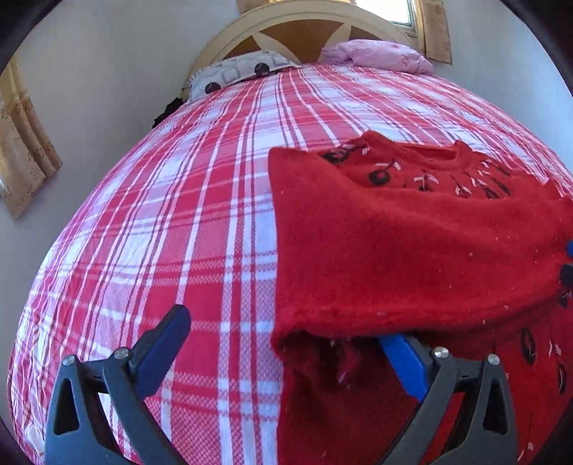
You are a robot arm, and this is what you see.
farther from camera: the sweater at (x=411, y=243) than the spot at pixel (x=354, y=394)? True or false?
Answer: True
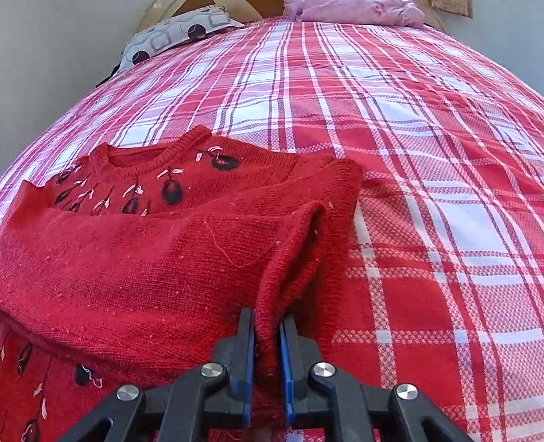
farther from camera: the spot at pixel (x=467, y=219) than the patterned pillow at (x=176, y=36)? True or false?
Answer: False
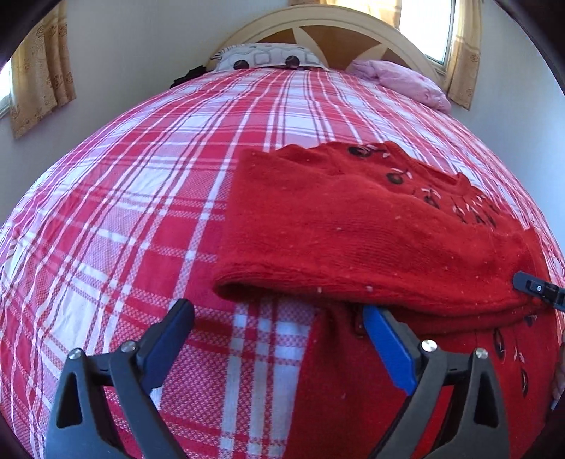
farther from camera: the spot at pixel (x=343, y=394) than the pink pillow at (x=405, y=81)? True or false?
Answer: False
